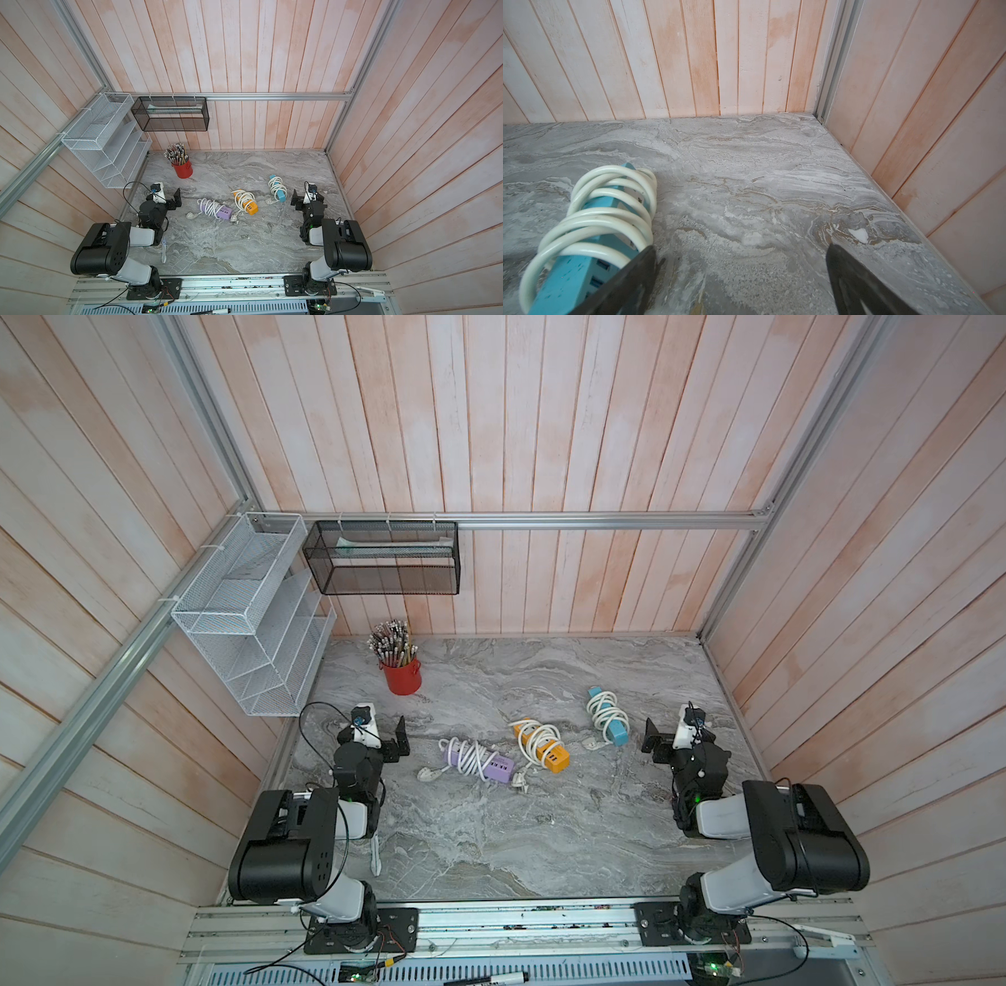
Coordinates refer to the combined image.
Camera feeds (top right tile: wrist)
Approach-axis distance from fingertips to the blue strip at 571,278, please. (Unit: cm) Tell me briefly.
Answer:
0.7 centimeters in the pointing direction.
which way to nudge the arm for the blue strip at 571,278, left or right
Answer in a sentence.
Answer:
It's left for the blue strip at 571,278.
